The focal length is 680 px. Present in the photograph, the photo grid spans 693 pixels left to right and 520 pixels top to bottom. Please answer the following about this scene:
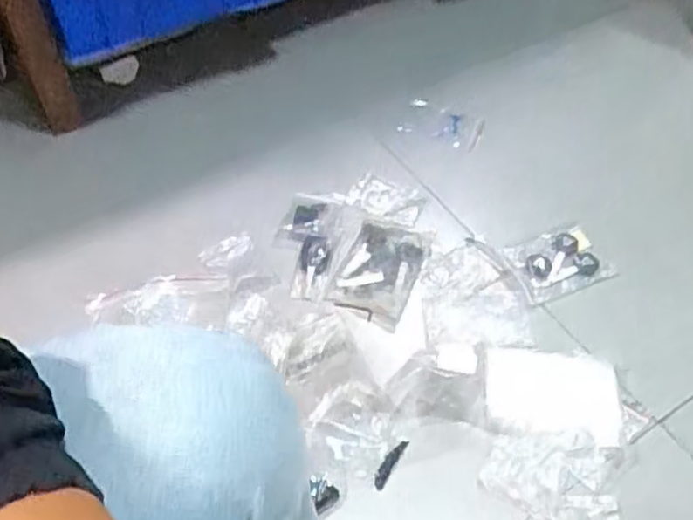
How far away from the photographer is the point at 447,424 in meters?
0.725

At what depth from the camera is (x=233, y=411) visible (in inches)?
9.33

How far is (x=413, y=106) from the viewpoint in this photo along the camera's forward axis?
1022 millimetres

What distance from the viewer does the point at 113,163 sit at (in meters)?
1.185

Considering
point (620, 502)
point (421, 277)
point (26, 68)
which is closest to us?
point (620, 502)

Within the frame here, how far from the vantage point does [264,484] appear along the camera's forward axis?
235 mm

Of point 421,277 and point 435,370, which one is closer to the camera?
point 435,370

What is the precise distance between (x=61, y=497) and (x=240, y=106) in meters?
0.901

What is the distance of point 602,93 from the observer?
3.607 ft

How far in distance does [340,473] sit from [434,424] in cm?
11.5

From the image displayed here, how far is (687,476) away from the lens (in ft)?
2.313

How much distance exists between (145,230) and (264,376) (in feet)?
3.637

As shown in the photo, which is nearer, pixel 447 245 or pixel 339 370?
pixel 339 370

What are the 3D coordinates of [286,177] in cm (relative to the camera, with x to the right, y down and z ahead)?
(-10.7, -14.8, 122.3)

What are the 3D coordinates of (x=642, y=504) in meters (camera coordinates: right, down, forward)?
(0.296, 0.245, 0.684)

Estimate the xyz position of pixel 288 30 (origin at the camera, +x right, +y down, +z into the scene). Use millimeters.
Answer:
(-93, -367, 1095)

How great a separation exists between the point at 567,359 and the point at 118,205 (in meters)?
0.853

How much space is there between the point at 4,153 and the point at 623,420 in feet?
3.210

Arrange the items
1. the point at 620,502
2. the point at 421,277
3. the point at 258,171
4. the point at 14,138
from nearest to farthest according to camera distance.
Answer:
the point at 620,502, the point at 421,277, the point at 14,138, the point at 258,171

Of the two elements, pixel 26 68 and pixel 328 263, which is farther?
pixel 26 68

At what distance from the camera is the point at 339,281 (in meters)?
0.836

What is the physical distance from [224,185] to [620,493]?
0.811 meters

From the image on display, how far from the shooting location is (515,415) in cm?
72.5
